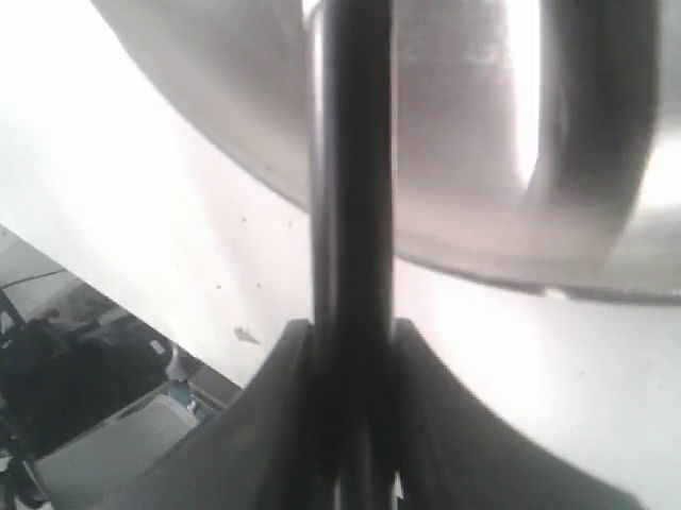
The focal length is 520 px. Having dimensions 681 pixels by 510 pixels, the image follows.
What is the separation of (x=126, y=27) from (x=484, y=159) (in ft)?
0.374

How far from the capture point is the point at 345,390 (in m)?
0.089

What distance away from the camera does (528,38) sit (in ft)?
0.303

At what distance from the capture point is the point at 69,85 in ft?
0.860

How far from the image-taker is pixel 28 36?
26.1cm

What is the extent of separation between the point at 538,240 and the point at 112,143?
0.748 feet

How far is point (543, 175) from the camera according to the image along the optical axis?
0.103 m

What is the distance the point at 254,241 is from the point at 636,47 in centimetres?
16.4

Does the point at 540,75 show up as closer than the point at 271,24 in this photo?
Yes

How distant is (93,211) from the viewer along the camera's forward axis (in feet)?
1.191

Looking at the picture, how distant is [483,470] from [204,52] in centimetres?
12.9

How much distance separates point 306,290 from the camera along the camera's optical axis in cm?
21.3

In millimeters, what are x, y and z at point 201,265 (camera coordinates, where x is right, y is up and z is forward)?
(-73, -17, 278)

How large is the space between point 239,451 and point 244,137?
0.323 ft

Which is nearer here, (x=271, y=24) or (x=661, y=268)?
(x=661, y=268)

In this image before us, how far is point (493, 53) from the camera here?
9.8 cm

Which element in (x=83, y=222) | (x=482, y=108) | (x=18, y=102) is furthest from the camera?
(x=83, y=222)

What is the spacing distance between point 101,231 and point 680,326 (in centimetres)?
35.7

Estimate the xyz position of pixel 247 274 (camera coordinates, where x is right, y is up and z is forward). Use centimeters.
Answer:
(-4.3, -2.0, 24.5)

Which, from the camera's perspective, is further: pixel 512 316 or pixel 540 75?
pixel 512 316

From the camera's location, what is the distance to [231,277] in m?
0.260

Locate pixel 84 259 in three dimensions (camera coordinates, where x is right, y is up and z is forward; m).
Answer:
(-0.226, -0.024, 0.469)

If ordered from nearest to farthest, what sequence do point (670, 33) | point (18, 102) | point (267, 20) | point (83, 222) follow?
point (670, 33)
point (267, 20)
point (18, 102)
point (83, 222)
